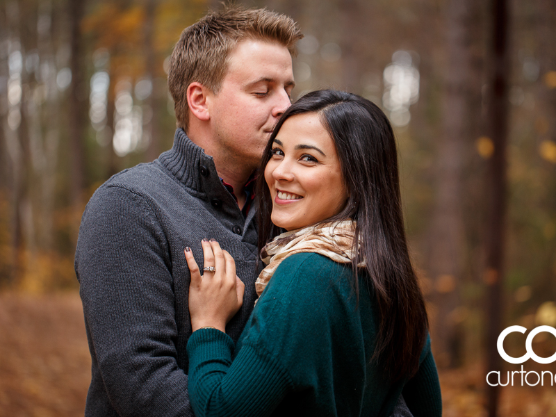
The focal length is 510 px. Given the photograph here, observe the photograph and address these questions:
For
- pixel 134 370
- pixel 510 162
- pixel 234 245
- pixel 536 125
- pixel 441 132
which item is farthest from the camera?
pixel 510 162

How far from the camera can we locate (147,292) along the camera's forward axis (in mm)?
1769

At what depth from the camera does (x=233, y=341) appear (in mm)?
1936

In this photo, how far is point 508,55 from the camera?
107 inches

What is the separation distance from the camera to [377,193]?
6.00 ft

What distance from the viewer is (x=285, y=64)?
7.60ft

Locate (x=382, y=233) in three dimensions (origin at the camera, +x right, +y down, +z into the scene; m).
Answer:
(0.36, 0.09, 1.76)

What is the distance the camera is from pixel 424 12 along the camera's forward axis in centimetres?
1322

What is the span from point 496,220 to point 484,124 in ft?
17.8

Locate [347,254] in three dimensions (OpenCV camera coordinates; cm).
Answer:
(23, 15, 167)

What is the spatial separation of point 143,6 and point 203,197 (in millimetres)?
12940

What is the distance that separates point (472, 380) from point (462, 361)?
0.55 meters

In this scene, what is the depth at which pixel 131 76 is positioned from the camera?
56.6ft

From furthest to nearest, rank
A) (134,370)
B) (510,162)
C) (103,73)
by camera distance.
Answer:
(103,73) > (510,162) > (134,370)

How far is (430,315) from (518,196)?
2473mm

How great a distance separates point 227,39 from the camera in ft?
7.42

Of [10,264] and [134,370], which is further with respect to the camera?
[10,264]

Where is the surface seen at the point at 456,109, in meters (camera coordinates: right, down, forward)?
(2.22, -1.23, 6.35)

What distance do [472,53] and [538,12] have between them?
4.74 meters

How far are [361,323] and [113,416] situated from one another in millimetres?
979

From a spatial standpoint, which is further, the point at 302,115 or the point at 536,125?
the point at 536,125

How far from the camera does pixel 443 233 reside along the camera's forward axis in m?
6.52

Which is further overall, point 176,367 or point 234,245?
point 234,245
